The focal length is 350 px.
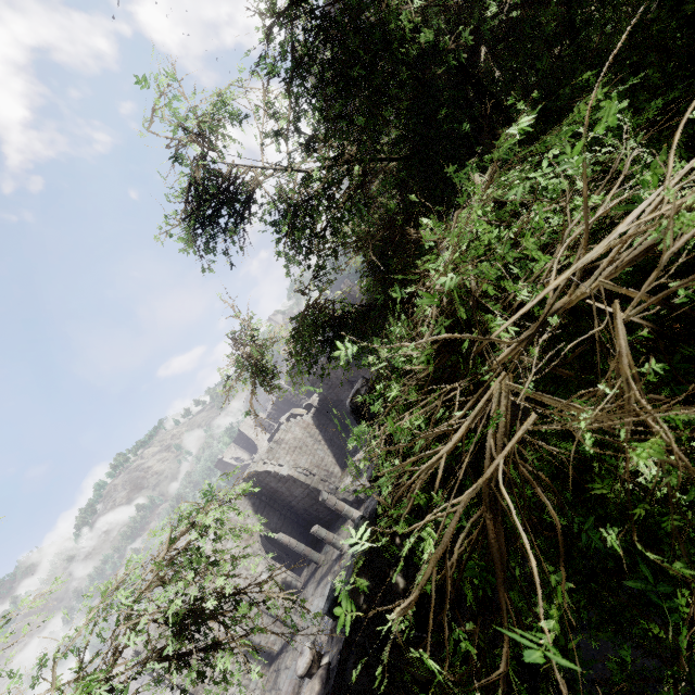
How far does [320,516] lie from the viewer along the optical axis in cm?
2439

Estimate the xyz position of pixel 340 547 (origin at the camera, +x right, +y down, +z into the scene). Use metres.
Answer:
(-0.40, 11.28, 19.56)

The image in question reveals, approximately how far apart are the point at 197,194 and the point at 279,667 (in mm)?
24205

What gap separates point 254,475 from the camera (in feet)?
79.3

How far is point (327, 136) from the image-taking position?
10.9ft

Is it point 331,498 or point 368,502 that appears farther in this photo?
point 331,498

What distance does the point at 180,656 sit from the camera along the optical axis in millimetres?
3361

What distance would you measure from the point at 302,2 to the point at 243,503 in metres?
26.9

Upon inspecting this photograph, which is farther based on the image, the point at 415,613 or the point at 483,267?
the point at 415,613

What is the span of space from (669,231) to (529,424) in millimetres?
559

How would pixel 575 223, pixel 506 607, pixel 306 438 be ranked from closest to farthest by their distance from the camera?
pixel 506 607
pixel 575 223
pixel 306 438

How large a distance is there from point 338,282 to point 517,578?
69.0 m

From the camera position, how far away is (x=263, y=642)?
20484 mm

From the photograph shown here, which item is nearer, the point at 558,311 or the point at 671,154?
the point at 671,154

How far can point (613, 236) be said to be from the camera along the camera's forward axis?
3.17 feet

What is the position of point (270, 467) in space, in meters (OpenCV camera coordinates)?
(-5.10, 7.99, 23.14)

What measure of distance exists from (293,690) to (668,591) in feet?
66.7

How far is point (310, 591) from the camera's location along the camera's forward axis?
2116 centimetres

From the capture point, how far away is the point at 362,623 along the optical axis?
577 cm

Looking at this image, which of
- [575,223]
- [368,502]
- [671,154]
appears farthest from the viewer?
[368,502]

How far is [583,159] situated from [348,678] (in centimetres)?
698

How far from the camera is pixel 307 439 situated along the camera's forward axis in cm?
3045

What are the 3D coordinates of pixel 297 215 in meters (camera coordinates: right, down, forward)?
(-0.68, -1.78, 4.68)
